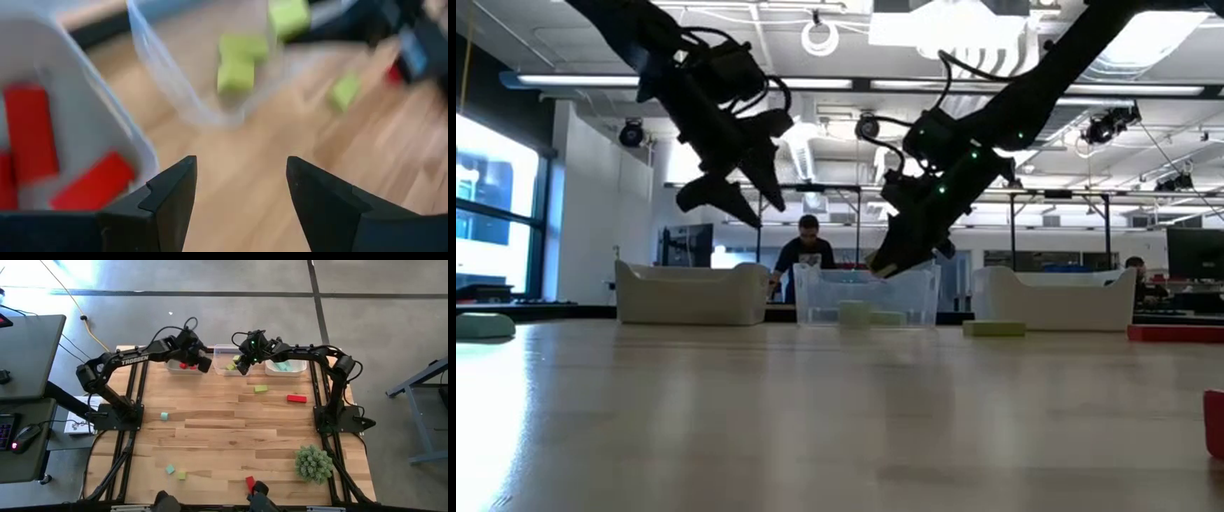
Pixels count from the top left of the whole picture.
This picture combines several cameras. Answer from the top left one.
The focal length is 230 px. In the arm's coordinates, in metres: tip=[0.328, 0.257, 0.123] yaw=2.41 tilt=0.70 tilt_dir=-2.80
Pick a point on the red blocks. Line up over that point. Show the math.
Red blocks: at (31, 133)
Going straight down, the gripper lands at: (186, 177)
Error right in the image ≈ -0.129 m
Error up in the image ≈ 0.032 m
Image right, in the arm's axes = (cos(yaw), sin(yaw)) = (cos(2.41), sin(2.41)) = (-0.744, 0.668)
Image up, in the arm's axes = (-sin(yaw), cos(yaw)) = (-0.668, -0.744)
Move = error right × image right + error up × image up = -0.129 × (-0.744, 0.668) + 0.032 × (-0.668, -0.744) = (0.075, -0.110) m
New position = tip + move = (0.328, 0.257) + (0.075, -0.110) = (0.403, 0.147) m
Length of the move = √(0.075² + (-0.110)²) = 0.133 m
Lined up already (within 0.02 m)? 0.133 ≥ 0.02, so no
